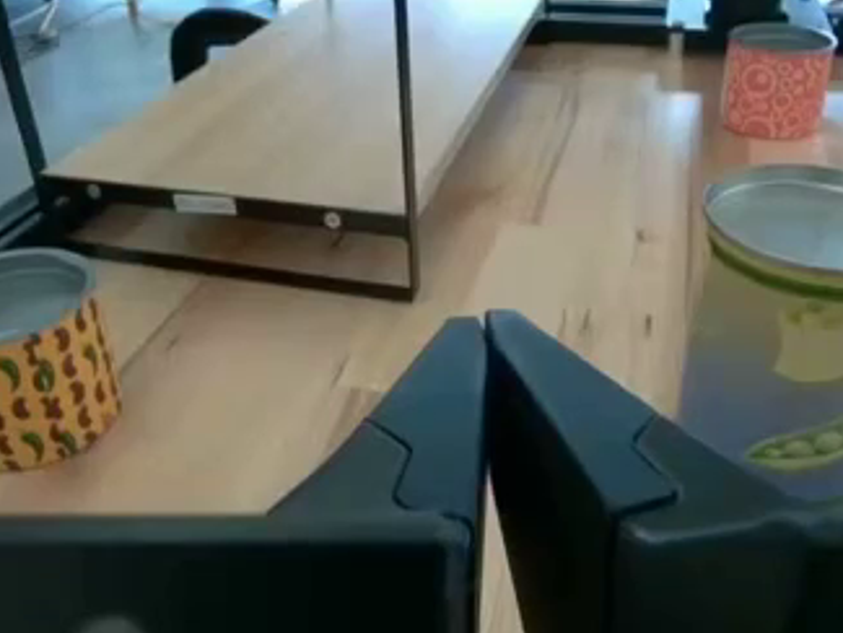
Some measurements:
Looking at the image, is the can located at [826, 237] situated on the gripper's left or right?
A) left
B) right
B

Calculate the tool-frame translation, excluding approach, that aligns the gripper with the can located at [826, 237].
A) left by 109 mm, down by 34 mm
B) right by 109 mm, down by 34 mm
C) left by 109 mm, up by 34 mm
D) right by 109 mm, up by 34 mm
B

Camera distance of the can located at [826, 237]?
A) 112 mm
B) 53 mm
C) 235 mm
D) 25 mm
C

